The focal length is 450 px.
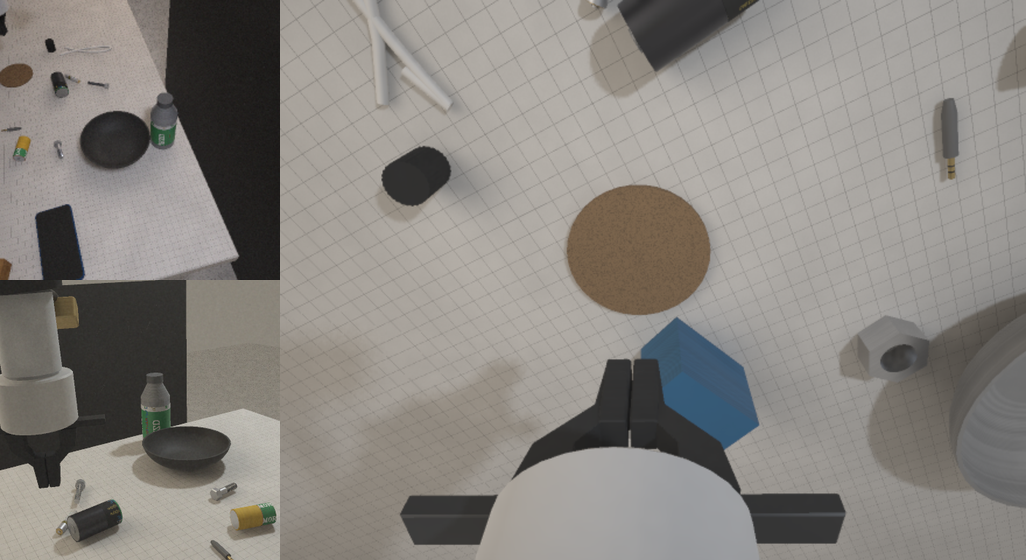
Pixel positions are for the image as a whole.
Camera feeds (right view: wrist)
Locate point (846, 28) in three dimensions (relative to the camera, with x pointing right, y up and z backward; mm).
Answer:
(96, 124, -224)

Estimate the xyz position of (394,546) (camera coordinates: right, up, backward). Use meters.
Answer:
(-0.252, -0.260, -0.443)

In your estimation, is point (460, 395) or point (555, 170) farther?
point (460, 395)

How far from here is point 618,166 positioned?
25.8 cm

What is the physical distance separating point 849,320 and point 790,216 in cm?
9.4

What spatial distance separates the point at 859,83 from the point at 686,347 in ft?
0.580

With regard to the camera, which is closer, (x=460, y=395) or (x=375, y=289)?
(x=375, y=289)

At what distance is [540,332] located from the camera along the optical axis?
31.5 centimetres

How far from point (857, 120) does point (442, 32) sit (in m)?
0.218

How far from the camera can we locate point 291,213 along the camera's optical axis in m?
0.268

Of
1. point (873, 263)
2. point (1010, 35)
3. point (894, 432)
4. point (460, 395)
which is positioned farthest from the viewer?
point (894, 432)

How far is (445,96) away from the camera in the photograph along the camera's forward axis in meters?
0.233

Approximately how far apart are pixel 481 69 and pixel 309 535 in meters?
0.470

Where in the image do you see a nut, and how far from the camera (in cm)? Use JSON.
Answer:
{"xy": [897, 358], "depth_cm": 32.1}

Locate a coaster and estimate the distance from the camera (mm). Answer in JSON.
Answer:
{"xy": [638, 250], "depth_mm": 280}

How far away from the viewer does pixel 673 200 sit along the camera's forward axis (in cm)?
26.4

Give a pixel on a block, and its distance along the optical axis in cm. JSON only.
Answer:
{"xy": [702, 382], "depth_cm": 27.1}

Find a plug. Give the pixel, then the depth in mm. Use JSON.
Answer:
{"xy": [949, 135], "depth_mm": 245}

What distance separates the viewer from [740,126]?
0.812ft

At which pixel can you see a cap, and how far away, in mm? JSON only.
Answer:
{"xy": [416, 175], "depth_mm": 228}

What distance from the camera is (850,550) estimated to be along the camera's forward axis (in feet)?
1.507

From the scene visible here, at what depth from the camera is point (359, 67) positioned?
0.230 meters
